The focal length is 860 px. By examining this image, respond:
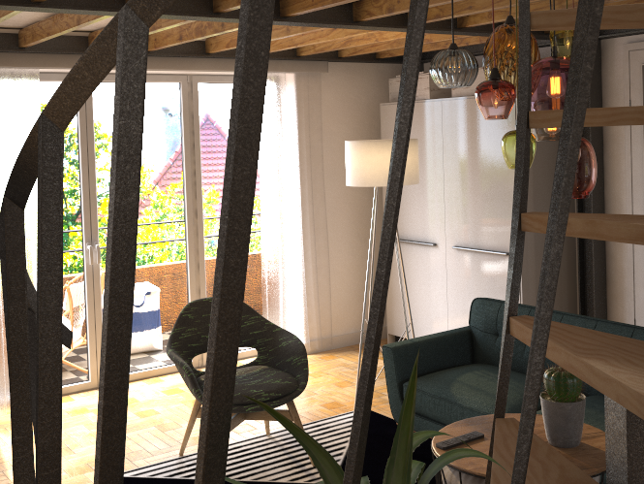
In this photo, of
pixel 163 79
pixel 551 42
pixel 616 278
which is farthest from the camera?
pixel 163 79

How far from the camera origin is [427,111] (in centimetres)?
649

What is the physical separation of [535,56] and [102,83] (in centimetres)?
379

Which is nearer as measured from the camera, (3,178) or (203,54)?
(3,178)

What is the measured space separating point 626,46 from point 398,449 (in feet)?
16.6

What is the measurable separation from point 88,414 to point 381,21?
314 cm

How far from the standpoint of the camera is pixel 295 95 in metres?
6.71

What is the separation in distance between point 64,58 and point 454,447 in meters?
3.81

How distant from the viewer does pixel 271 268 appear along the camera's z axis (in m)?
6.72

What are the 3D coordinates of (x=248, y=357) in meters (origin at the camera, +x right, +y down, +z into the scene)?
(-0.59, 0.91, 6.99)

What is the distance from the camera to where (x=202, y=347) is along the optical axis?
494 cm

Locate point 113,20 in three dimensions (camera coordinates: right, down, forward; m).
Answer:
(-0.28, -0.29, 1.13)

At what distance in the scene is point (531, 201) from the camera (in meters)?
5.89

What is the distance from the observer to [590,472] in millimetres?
2915

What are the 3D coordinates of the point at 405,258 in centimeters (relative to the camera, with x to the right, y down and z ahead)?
(67, 13, 690)

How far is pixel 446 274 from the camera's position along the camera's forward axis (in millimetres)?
6510

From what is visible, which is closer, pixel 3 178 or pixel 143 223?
pixel 3 178

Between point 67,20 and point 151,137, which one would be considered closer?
point 67,20

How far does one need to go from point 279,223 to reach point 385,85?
1.59 meters

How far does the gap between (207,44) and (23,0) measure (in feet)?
8.27

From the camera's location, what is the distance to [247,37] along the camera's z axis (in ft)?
3.35

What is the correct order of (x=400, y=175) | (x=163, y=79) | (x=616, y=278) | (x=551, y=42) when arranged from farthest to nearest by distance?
(x=163, y=79)
(x=616, y=278)
(x=551, y=42)
(x=400, y=175)

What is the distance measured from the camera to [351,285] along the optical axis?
7.22m
